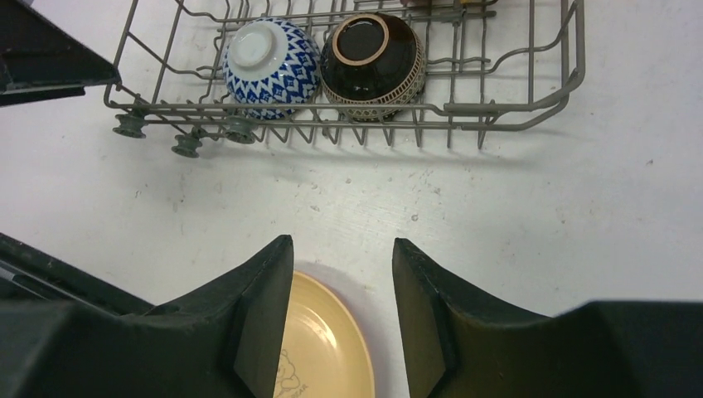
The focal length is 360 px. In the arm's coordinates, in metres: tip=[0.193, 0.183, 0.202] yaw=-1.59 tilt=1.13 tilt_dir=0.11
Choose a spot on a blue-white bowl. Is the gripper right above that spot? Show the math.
Blue-white bowl: at (272, 53)
Spot straight below the gripper: (401, 267)
Gap right in the image ≈ -0.115 m
Gap up in the image ≈ 0.211 m
Image right, in the arm's axes = (cos(yaw), sin(yaw)) = (cos(-1.59), sin(-1.59)) = (-0.019, -1.000)
Image up, in the arm's axes = (-sin(yaw), cos(yaw)) = (1.000, -0.019)
Move = gap right × image right + gap up × image up = -0.115 × (-0.019, -1.000) + 0.211 × (1.000, -0.019) = (0.213, 0.111) m
Goal = tip + move = (0.193, 0.183) + (0.213, 0.111) = (0.406, 0.294) m
Length of the move = √(0.213² + 0.111²) = 0.240 m
Lined up (within 0.02 m)? 0.240 ≥ 0.02, so no
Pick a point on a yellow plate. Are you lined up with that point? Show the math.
Yellow plate: at (326, 371)
Spot straight below the gripper: (401, 267)
Gap right in the image ≈ -0.068 m
Gap up in the image ≈ -0.090 m
Image right, in the arm's axes = (cos(yaw), sin(yaw)) = (cos(-1.59), sin(-1.59)) = (-0.019, -1.000)
Image up, in the arm's axes = (-sin(yaw), cos(yaw)) = (1.000, -0.019)
Move = gap right × image right + gap up × image up = -0.068 × (-0.019, -1.000) + (-0.090) × (1.000, -0.019) = (-0.089, 0.070) m
Goal = tip + move = (0.193, 0.183) + (-0.089, 0.070) = (0.104, 0.253) m
Length of the move = √((-0.089)² + 0.070²) = 0.113 m
Lined up (within 0.02 m)? 0.113 ≥ 0.02, so no
